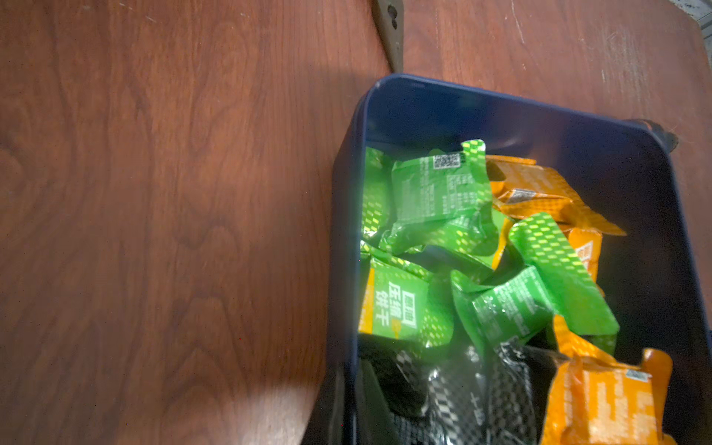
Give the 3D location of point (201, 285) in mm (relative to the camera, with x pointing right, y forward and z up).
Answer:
(-73, 121, -27)

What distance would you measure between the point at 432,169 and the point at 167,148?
0.465ft

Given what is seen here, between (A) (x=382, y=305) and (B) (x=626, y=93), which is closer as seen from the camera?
(A) (x=382, y=305)

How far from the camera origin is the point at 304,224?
0.143m

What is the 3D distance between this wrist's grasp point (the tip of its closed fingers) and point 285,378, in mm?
52

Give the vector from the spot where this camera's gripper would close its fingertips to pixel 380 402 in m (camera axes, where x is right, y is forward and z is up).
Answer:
(0.008, -0.025, 0.004)

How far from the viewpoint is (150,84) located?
125 millimetres

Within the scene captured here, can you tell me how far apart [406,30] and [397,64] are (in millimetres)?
38

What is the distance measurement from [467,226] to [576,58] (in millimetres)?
301

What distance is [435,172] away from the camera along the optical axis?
14.6 centimetres

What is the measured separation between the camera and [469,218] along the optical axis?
138 mm

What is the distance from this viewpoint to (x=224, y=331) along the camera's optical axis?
0.398 ft

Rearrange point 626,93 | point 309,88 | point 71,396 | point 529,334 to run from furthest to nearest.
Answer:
point 626,93 → point 309,88 → point 529,334 → point 71,396

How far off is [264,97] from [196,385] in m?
0.144

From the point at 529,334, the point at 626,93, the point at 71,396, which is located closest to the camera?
the point at 71,396

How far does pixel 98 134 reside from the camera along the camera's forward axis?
115 millimetres

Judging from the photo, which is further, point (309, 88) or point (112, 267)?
point (309, 88)

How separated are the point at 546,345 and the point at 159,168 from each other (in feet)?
0.687

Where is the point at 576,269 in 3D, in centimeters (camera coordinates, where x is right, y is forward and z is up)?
(12.2, 13.5, -2.1)

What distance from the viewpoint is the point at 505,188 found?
0.515 ft

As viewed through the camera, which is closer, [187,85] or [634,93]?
[187,85]

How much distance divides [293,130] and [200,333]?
0.367 ft

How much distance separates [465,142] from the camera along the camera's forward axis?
5.71 inches

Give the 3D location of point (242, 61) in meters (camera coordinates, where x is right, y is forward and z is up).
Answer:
(-0.063, 0.144, 0.090)

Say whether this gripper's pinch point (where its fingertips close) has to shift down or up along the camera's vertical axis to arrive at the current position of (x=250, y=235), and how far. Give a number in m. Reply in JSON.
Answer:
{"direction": "up", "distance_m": 0.046}

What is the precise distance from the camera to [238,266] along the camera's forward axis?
0.420ft

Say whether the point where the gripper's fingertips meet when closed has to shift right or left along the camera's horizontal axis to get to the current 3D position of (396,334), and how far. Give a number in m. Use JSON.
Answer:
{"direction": "right", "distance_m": 0.022}
